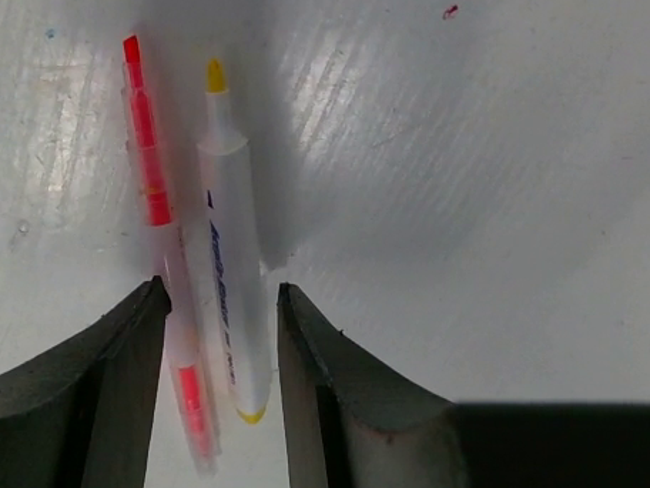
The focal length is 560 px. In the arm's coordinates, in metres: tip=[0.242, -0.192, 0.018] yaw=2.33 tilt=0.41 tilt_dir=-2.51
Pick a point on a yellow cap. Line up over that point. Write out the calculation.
Yellow cap: pixel (214, 70)
Where the gripper would land: (220, 278)
Offset right in the image ≈ -0.001 m
Offset up in the image ≈ 0.057 m
Image right, in the arm's axes = (cos(yaw), sin(yaw)) = (cos(2.33), sin(2.33)) = (-0.688, 0.725)
Image up, in the arm's axes = (-sin(yaw), cos(yaw)) = (-0.725, -0.688)
Move = offset right × image right + offset up × image up = -0.001 × (-0.688, 0.725) + 0.057 × (-0.725, -0.688) = (-0.041, -0.040) m
Goal = tip + move = (0.242, -0.192) + (-0.041, -0.040) = (0.201, -0.232) m
Length of the move = √((-0.041)² + (-0.040)²) = 0.057 m
Lined up to begin with (within 0.02 m)? 0.057 ≥ 0.02, so no
